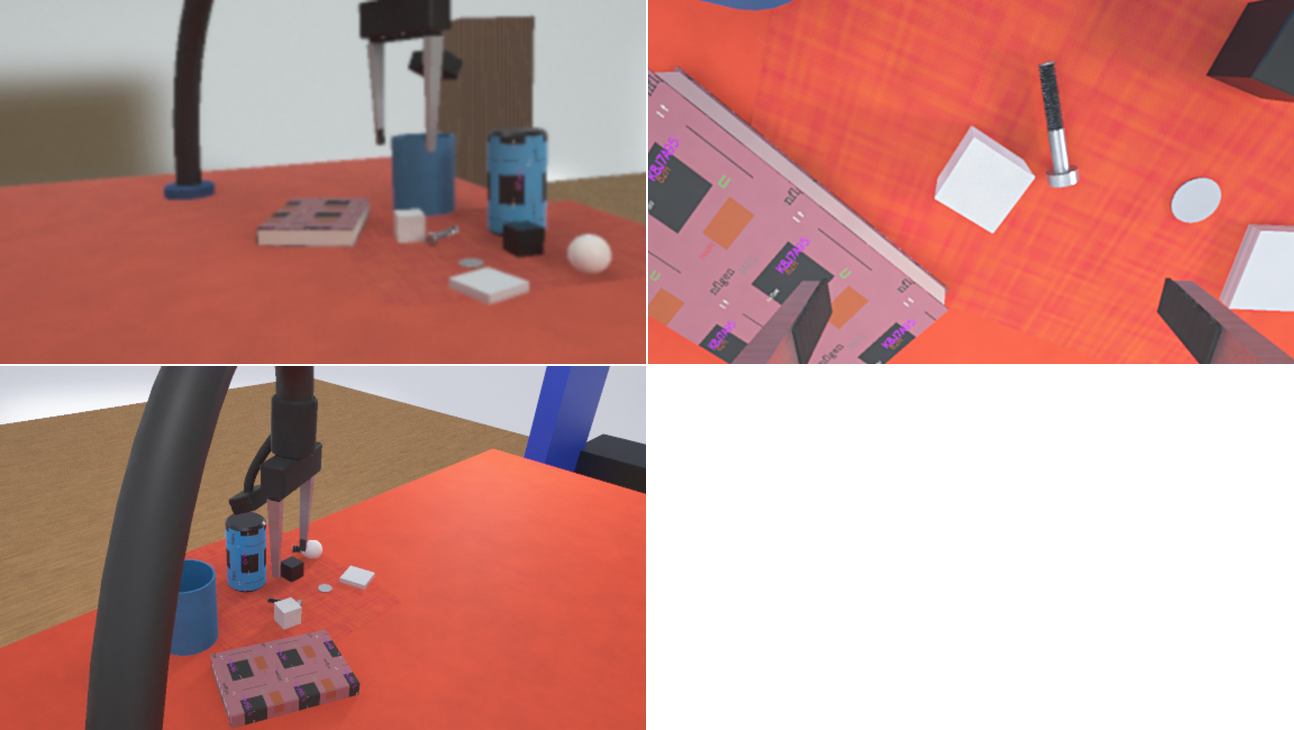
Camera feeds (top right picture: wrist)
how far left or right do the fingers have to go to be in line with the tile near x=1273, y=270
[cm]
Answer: Right: 16.1 cm
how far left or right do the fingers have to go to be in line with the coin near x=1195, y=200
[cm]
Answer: Right: 11.3 cm
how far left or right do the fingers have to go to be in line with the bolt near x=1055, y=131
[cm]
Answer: Right: 3.6 cm
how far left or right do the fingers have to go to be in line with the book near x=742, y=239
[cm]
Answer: Left: 11.4 cm
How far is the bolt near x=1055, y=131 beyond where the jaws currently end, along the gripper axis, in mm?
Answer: Approx. 96 mm
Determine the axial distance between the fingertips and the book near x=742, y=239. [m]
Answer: Approx. 0.088 m
